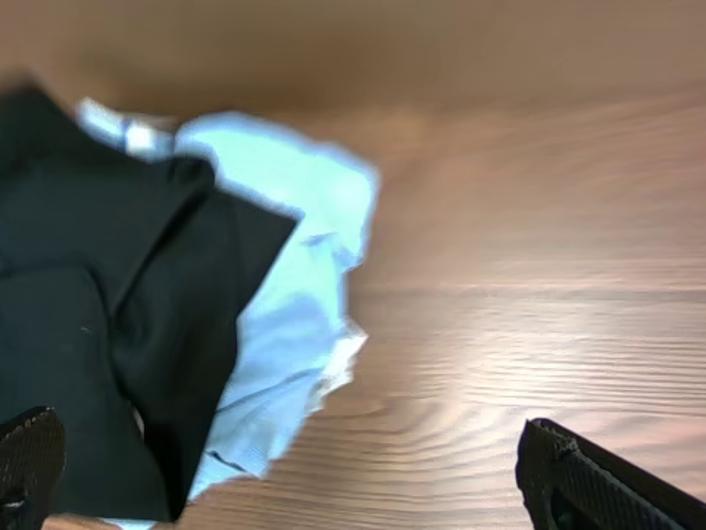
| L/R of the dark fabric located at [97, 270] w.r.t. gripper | Left |
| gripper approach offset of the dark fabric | 115 millimetres |
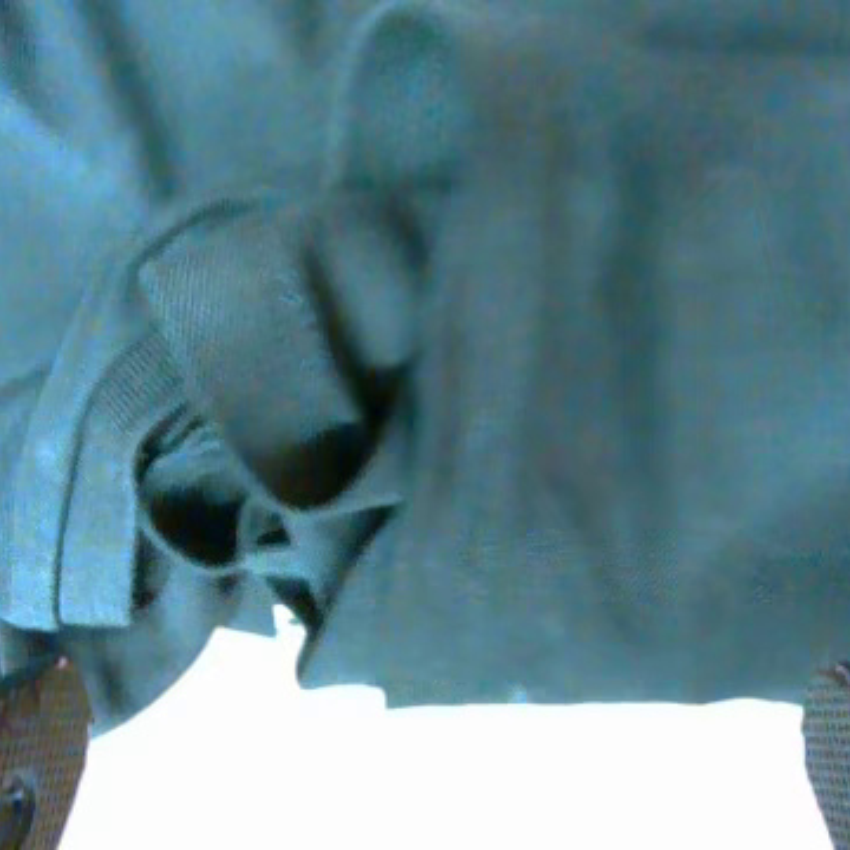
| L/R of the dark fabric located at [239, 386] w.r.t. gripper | Left |
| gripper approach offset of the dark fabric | 36 millimetres |
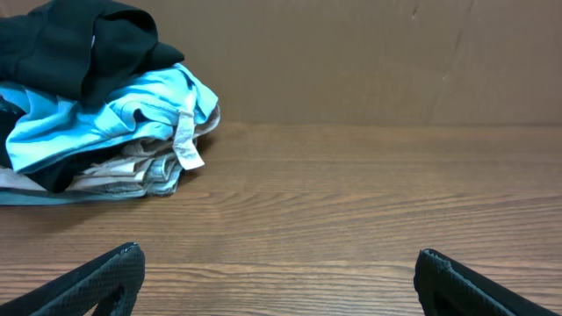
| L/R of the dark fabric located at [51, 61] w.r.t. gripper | Left |
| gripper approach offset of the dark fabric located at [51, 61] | 217 millimetres |
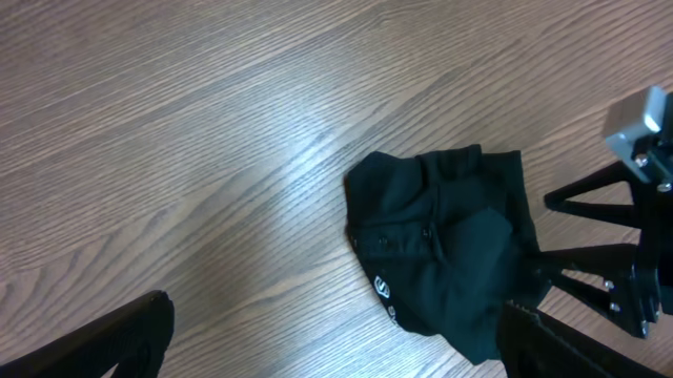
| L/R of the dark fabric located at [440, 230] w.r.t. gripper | Right |
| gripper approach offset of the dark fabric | 192 millimetres |
